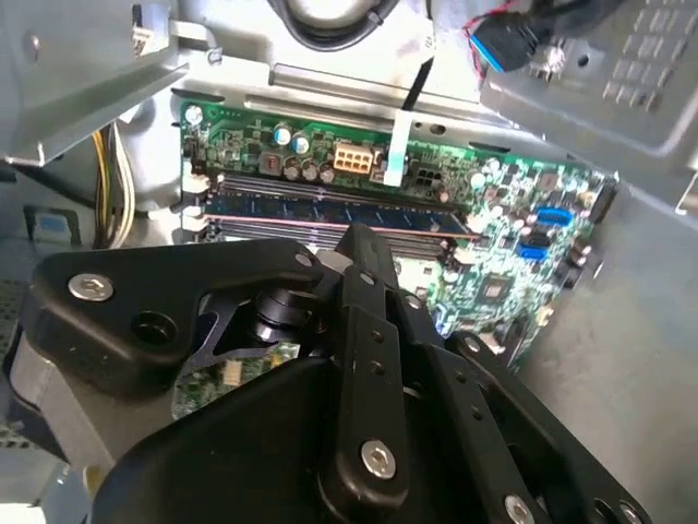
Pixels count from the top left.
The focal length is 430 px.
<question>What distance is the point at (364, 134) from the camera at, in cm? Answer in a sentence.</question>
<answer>Looking through the camera, the point at (364, 134) is about 22.1 centimeters away.</answer>
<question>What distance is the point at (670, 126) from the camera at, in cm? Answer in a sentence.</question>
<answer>Looking through the camera, the point at (670, 126) is about 11.5 centimeters away.</answer>
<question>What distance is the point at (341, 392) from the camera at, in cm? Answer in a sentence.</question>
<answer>Looking through the camera, the point at (341, 392) is about 7.2 centimeters away.</answer>
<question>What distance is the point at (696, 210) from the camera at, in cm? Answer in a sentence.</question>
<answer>Looking through the camera, the point at (696, 210) is about 11.0 centimeters away.</answer>
